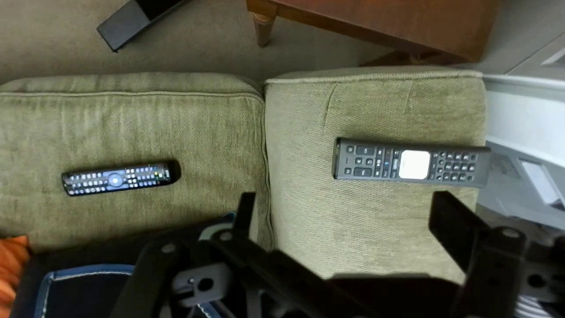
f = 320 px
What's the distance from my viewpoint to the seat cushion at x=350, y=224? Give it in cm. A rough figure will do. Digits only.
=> 44
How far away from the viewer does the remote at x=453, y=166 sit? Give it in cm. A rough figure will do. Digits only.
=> 39
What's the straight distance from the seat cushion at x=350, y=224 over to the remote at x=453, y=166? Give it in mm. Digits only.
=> 149
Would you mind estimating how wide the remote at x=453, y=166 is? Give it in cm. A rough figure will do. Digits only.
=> 4
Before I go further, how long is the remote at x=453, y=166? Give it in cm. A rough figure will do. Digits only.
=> 19
